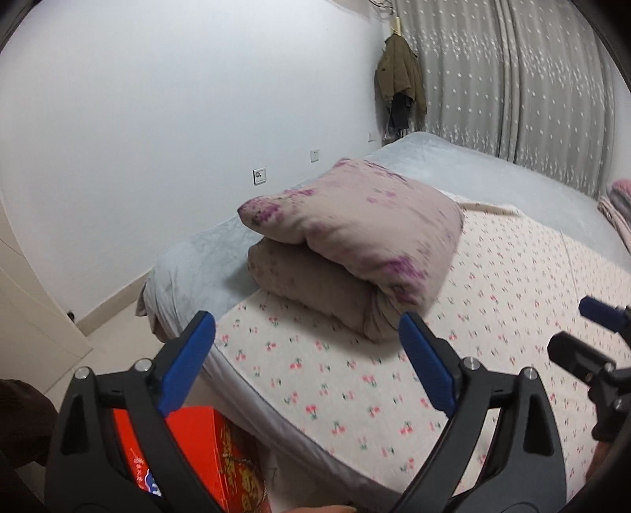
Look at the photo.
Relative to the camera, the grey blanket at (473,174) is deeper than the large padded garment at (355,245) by 61.2 cm.
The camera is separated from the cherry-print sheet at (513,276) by 34.3 cm.
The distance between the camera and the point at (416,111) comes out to 197.7 cm.
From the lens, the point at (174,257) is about 42.8 cm away.
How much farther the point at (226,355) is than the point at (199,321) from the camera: 18.6 cm.
